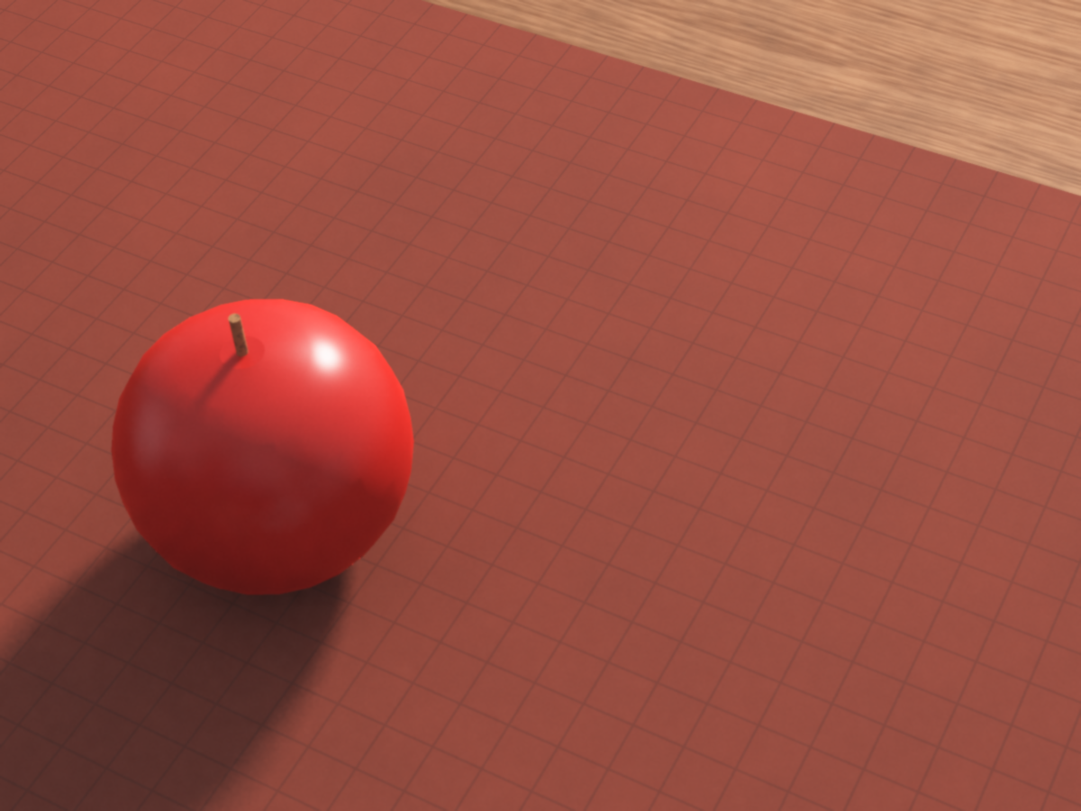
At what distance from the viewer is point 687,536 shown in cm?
42.5

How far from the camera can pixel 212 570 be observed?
391 millimetres

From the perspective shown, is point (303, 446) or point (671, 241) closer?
point (303, 446)

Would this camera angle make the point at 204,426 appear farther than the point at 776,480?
No

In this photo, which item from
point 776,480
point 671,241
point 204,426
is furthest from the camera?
point 671,241

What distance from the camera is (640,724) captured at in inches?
15.46

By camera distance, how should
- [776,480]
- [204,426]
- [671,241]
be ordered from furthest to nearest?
[671,241] > [776,480] > [204,426]

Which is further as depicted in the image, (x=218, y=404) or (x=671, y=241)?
(x=671, y=241)

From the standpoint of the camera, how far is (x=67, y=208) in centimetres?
50.7

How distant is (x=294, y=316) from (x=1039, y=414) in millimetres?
179

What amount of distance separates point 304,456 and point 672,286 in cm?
13.5

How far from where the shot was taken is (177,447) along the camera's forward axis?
37.9 cm

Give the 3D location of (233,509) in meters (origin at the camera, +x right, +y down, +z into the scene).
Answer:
(-0.062, 0.021, 0.379)

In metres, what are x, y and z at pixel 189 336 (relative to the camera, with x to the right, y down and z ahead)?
(-0.074, -0.014, 0.392)

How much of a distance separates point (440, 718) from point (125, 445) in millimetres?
88

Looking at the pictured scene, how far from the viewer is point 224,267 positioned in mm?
489

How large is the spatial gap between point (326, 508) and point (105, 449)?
90 millimetres

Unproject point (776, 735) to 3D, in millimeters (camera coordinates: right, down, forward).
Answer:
(49, 69, 390)

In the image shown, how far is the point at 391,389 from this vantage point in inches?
15.71

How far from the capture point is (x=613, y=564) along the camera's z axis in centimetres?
42.1

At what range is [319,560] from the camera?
0.391m

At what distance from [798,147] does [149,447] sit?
21.4 cm

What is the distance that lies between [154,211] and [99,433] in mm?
79
